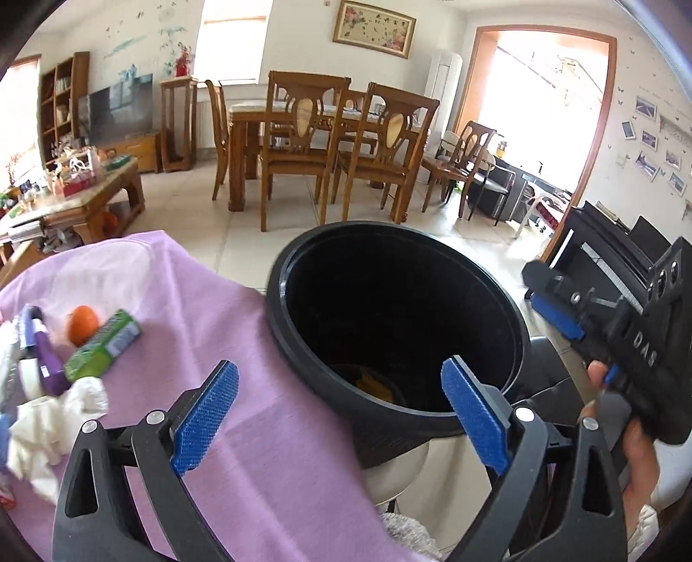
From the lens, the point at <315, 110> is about 1.22m away.
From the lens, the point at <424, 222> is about 2.22m away.
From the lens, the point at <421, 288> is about 0.36m away.
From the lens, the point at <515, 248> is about 2.29m away.
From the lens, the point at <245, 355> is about 0.18m away.
